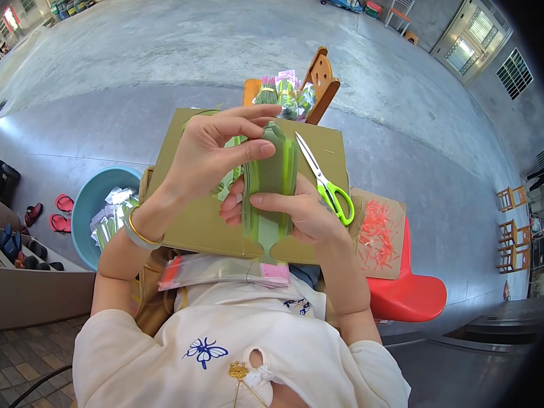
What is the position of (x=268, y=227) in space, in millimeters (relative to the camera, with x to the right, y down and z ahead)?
(-4, 26, 234)

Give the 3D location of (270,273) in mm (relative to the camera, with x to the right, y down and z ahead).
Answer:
(-1, 124, 357)

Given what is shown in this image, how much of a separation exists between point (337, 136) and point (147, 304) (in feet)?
1.941

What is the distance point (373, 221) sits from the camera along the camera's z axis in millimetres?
664

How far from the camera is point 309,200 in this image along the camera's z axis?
212mm

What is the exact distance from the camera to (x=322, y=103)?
2.158 ft

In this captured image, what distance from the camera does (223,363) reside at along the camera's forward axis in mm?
167

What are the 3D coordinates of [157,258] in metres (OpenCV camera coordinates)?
(-0.259, 0.127, 0.415)

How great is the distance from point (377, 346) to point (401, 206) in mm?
638

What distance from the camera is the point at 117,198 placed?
566 mm

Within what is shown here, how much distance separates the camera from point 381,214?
680mm

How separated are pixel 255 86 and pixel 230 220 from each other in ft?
2.612

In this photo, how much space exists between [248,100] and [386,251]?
2.602 feet

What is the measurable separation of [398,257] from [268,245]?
2.158 ft

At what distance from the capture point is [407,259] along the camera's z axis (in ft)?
2.176

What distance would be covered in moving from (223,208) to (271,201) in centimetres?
5.0

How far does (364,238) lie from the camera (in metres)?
0.646

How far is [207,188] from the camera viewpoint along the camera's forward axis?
7.05 inches
